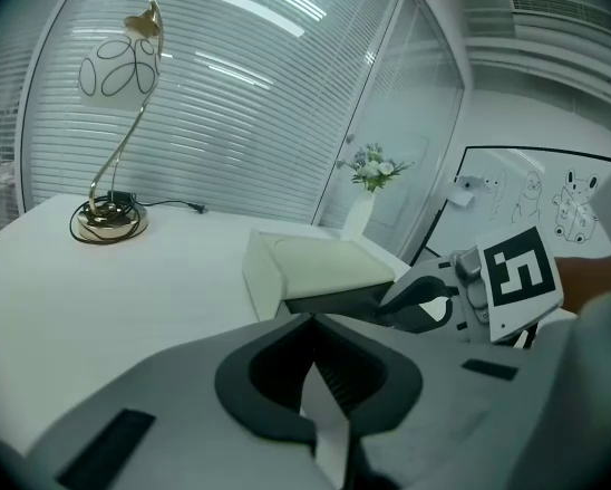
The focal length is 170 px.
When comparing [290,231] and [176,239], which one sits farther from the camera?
[290,231]

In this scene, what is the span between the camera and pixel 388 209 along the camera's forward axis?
3.261 ft

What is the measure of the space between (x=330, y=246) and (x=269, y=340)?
0.870 feet

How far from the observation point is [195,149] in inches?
15.25

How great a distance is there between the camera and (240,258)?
33.7 centimetres

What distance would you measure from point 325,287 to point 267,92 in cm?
55.6

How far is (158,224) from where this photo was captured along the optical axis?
32.4cm

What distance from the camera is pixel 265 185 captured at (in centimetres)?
55.1

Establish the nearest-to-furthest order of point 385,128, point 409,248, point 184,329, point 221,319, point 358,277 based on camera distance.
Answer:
point 184,329 < point 221,319 < point 358,277 < point 385,128 < point 409,248

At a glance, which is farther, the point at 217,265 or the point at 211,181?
the point at 211,181

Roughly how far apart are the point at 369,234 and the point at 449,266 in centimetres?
90.5

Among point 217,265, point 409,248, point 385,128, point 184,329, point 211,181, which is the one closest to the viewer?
point 184,329

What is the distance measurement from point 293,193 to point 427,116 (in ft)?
3.392

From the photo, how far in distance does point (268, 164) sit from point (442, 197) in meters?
1.413

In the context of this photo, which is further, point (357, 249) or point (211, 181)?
point (211, 181)

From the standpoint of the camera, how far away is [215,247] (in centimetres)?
34.0

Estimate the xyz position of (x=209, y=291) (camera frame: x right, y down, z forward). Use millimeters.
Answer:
(-145, 72, 234)

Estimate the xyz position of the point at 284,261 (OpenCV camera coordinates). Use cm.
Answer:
(-2.8, 2.3, 22.7)

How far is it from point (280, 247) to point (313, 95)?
0.547 meters

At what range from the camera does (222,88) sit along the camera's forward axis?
328 millimetres

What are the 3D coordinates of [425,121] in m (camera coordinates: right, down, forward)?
(0.753, -0.773, 0.757)

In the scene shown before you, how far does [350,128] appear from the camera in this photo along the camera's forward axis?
1.857 ft

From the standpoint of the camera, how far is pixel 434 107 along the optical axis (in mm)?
737
